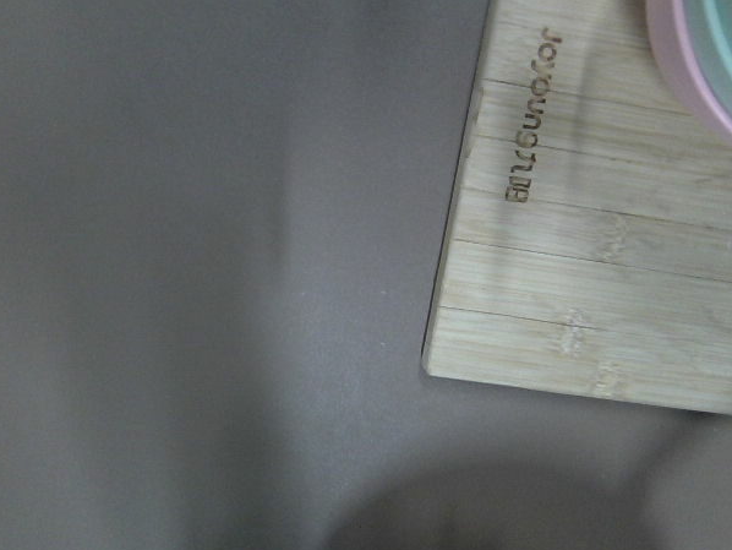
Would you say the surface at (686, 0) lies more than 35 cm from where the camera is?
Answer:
no
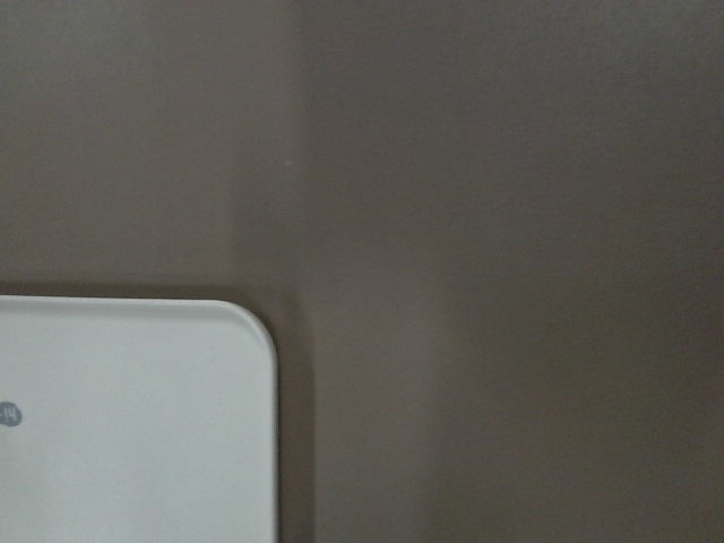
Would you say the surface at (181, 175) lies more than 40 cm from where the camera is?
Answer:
no
